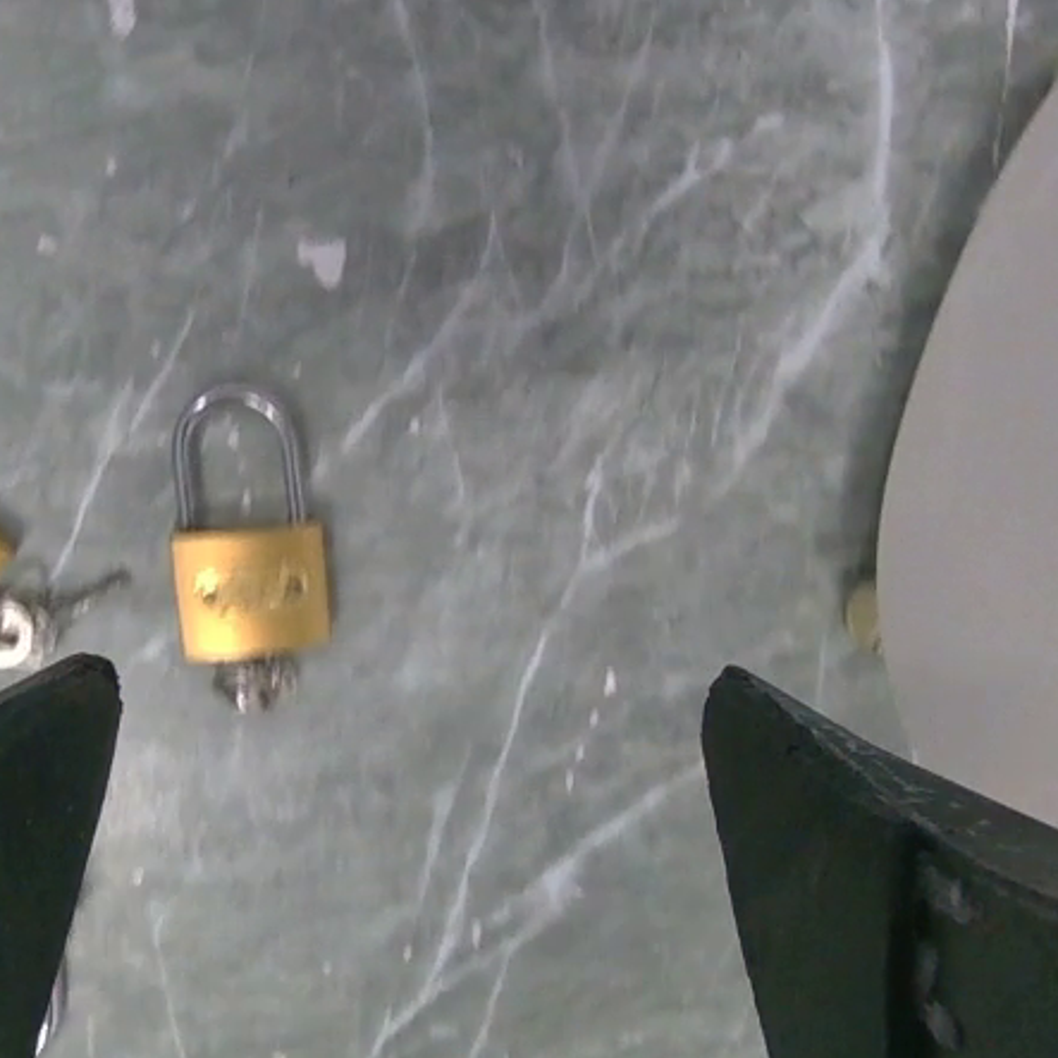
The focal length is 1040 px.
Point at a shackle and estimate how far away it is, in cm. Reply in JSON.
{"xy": [223, 397], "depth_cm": 25.0}
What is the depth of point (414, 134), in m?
0.25
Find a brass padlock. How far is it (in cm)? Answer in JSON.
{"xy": [244, 569], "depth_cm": 24.9}
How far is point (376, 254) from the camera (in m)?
0.25
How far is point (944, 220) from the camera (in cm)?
27.8
